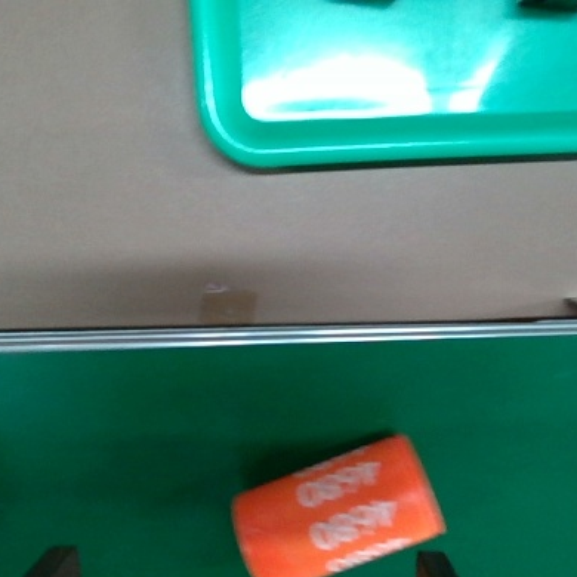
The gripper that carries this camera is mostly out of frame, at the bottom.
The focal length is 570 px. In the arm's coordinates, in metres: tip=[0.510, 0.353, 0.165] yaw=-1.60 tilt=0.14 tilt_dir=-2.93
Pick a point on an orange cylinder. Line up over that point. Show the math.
Orange cylinder: pixel (338, 512)
Where the gripper would land: (257, 434)
Gap right in the image ≈ 0.033 m
Gap up in the image ≈ -0.021 m
Image right, in the arm's axes = (cos(yaw), sin(yaw)) = (cos(-1.60), sin(-1.60)) = (-0.029, -1.000)
Image up, in the arm's axes = (-sin(yaw), cos(yaw)) = (1.000, -0.029)
Move = gap right · image right + gap up · image up = 0.033 · (-0.029, -1.000) + (-0.021) · (1.000, -0.029) = (-0.022, -0.032) m
Target = tip + move = (0.510, 0.353) + (-0.022, -0.032) = (0.488, 0.321) m
Distance to move = √((-0.022)² + (-0.032)²) = 0.039 m
Lined up before moving (within 0.02 m)? 0.039 ≥ 0.02, so no
